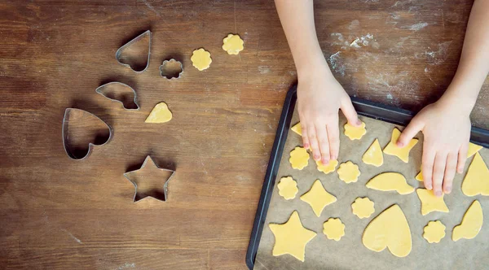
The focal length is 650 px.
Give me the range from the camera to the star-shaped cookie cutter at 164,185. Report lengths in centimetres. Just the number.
86.4
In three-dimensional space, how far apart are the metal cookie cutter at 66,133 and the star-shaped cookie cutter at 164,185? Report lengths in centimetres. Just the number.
15.5
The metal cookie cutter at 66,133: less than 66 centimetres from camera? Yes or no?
No.
